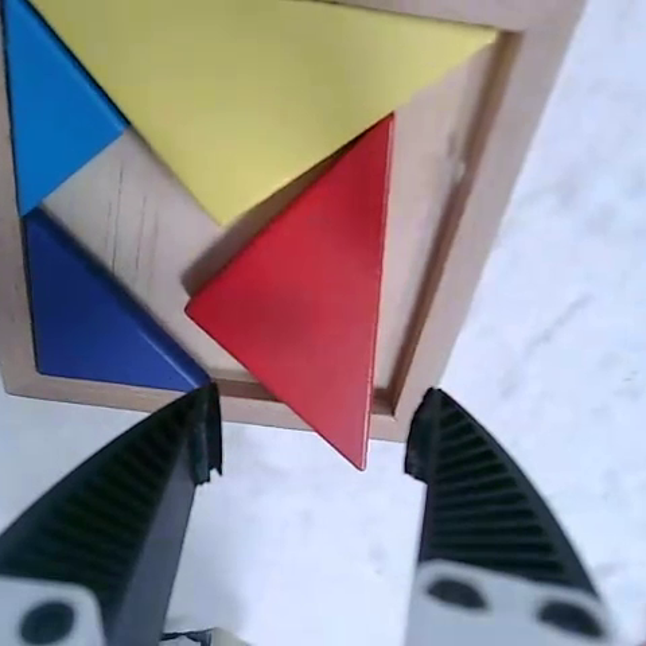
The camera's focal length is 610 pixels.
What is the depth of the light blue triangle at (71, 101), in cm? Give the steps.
Real size ≈ 2.2 cm
Edges: (11, 107), (106, 99)
Size in the image = √((106 − 11)² + (107 − 99)²) = 95 px
Distance = focal length × real size ÷ size in the image = 610 × 2.2 ÷ 95 = 14.1 cm
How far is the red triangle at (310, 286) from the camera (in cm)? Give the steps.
Real size ≈ 4.4 cm
Edges: (209, 278), (382, 293)
Size in the image = √((382 − 209)² + (293 − 278)²) = 174 px
Distance = focal length × real size ÷ size in the image = 610 × 4.4 ÷ 174 = 15.4 cm
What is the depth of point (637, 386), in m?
0.173
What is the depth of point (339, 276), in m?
0.150
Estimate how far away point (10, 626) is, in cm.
7.0
